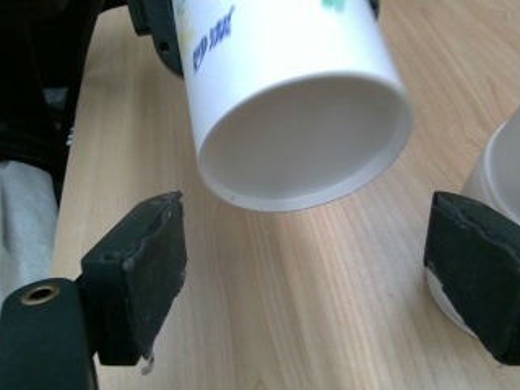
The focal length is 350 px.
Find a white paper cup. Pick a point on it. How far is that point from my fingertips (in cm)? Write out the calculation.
Where the fingertips would meet: at (305, 215), depth ≈ 11.2 cm
White paper cup: at (299, 109), depth ≈ 8.6 cm
Forward = object depth - fingertip depth = 8.6 - 11.2 = -2.6 cm
Right of the fingertips ≈ -0.3 cm
Down from the fingertips ≈ -2.7 cm
Straight-line distance = sqrt(forward^2 + right^2 + down^2) = sqrt((-2.6)^2 + (-0.3)^2 + (-2.7)^2) = 3.8 cm
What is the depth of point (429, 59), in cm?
30.6
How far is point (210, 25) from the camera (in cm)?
8.9
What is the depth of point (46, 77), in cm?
38.3
